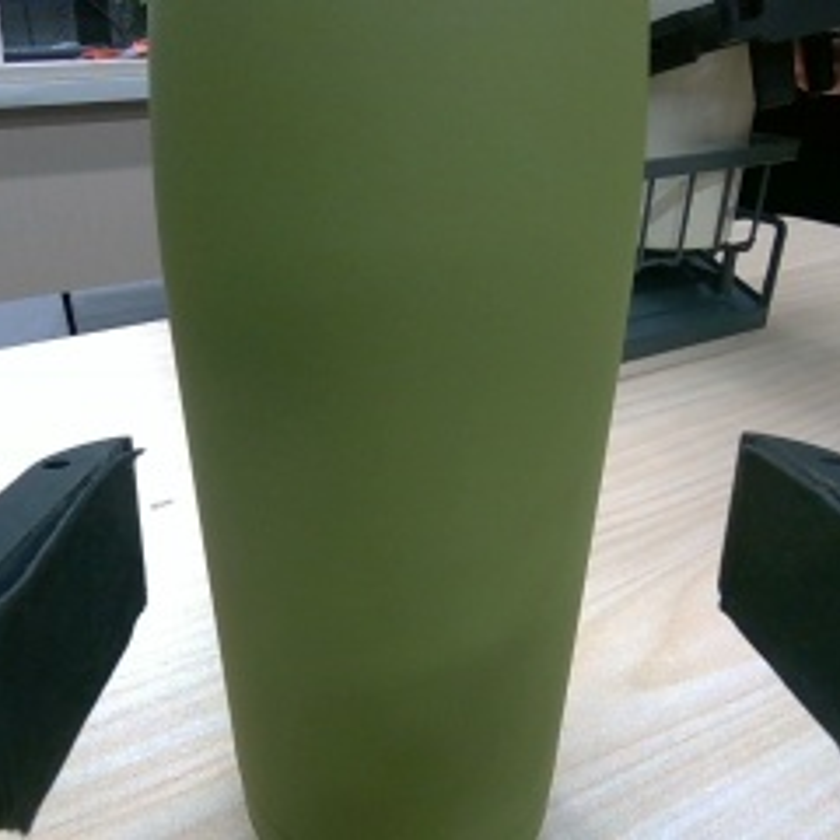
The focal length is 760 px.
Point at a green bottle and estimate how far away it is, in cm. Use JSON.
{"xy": [404, 404], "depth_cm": 9.4}
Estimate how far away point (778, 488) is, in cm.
8.5
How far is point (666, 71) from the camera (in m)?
0.365
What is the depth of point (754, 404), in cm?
36.6
